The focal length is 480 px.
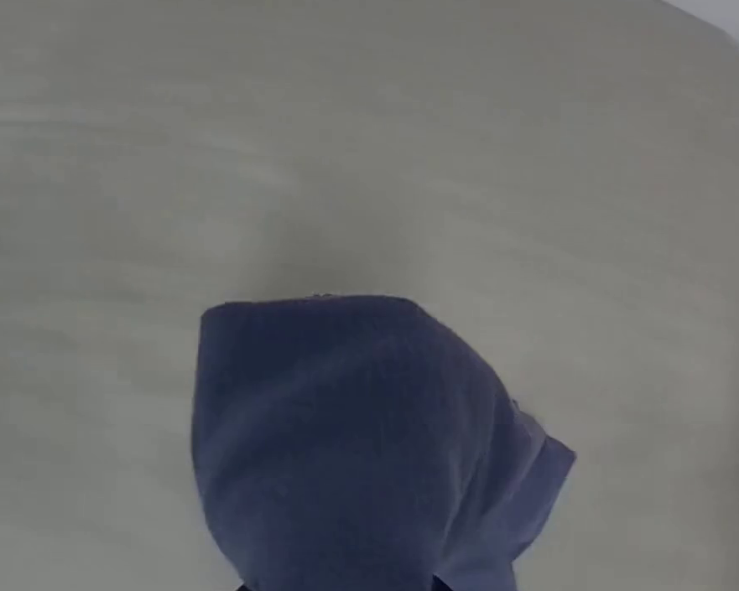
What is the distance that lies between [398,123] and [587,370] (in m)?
0.221

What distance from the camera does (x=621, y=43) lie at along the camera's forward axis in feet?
1.647

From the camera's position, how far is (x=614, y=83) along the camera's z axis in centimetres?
43.9

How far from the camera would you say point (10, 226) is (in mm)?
275

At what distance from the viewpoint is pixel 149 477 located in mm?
217

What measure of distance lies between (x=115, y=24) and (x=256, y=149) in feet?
0.830

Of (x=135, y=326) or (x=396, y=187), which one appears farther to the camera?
(x=396, y=187)

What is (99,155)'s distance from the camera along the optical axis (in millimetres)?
307

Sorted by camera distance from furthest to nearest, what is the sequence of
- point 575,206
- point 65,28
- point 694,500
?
point 65,28 > point 575,206 > point 694,500

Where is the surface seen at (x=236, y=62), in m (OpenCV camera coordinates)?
(-0.108, -0.201, 0.366)

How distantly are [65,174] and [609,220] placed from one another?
15.96 inches

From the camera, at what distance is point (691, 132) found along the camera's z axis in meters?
0.431

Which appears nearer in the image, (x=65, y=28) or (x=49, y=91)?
(x=49, y=91)

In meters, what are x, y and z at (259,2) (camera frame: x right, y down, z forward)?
(-0.104, -0.297, 0.417)

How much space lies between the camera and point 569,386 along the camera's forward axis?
0.270 metres

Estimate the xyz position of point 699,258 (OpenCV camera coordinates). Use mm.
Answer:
(274, -41, 339)

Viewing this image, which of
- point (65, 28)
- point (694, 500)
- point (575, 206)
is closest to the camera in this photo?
point (694, 500)

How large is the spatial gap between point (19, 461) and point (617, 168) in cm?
48.4

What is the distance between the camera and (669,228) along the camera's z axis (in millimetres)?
347

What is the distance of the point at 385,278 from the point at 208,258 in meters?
0.107

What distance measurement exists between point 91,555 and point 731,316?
47.7cm

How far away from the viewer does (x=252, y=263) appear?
0.280m

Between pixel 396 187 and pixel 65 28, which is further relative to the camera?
pixel 65 28
